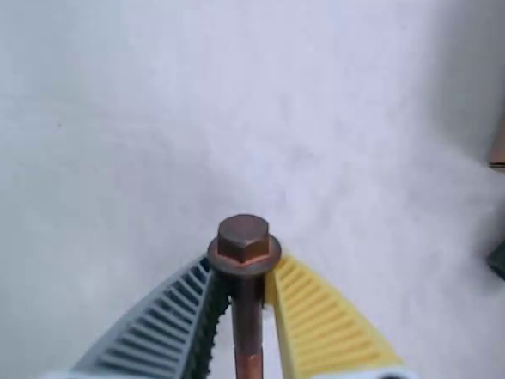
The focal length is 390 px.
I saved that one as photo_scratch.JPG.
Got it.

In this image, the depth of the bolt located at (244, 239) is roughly 110 millimetres.
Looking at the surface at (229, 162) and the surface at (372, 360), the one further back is the surface at (229, 162).
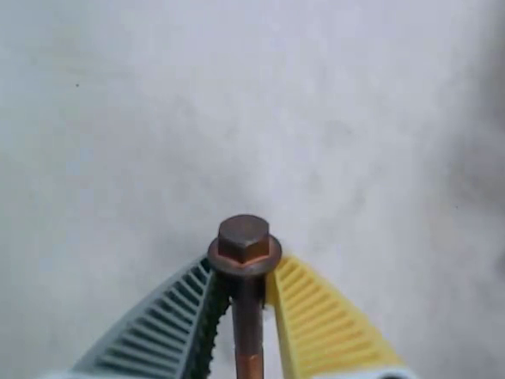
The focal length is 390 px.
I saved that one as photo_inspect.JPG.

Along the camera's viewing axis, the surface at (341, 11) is 156 millimetres out.
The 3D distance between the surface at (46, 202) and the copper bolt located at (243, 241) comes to 99 millimetres.
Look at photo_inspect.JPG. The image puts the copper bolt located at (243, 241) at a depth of 110 millimetres.
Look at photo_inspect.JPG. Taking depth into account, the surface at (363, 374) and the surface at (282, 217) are 84 millimetres apart.
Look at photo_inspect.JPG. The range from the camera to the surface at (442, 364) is 153 millimetres.
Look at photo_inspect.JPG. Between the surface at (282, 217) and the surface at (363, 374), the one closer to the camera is the surface at (363, 374).
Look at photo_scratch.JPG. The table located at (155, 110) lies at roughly 170 millimetres from the camera.
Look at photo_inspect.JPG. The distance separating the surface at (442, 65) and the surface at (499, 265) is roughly 82 millimetres.
